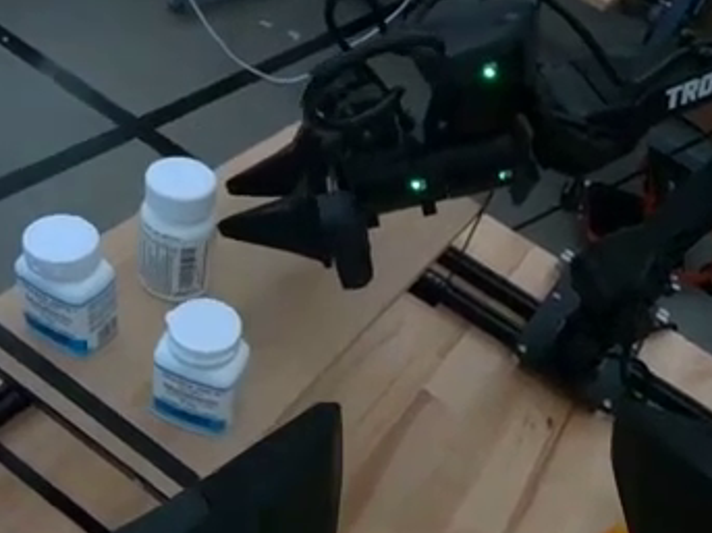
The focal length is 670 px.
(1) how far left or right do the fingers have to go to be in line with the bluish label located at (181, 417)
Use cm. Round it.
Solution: For the bluish label located at (181, 417): 16 cm to the left.
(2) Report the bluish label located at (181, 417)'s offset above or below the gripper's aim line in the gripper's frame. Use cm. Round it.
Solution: The TCP, moving up or down in the gripper's frame to center on the bluish label located at (181, 417), needs to go 14 cm down.
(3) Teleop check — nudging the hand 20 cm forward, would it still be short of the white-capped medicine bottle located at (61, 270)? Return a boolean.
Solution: True
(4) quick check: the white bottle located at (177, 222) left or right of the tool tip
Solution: Looks like left.
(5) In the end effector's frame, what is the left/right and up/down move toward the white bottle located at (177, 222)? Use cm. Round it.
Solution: Aligning the claw with the white bottle located at (177, 222) in the end effector's frame takes 17 cm to the left and 3 cm down.
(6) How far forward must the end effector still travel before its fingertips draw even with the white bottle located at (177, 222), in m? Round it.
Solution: Approximately 0.32 m.
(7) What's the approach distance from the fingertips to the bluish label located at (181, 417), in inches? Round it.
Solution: Still 10 in.
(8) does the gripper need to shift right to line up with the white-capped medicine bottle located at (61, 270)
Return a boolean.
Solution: False
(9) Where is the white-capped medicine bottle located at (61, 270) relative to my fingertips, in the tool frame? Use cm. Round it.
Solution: The TCP reaches the white-capped medicine bottle located at (61, 270) after a tool-frame translation of 21 cm to the left, 5 cm down and 27 cm forward.
